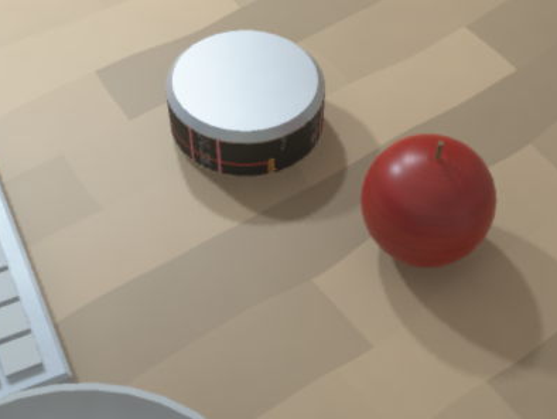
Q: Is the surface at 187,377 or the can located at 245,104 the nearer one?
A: The surface at 187,377 sits closer.
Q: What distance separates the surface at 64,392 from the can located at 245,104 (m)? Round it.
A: About 0.18 m apart.
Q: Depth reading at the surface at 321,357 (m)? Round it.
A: I'd say 0.40 m.
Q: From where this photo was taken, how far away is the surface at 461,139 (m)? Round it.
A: 0.49 m or so.
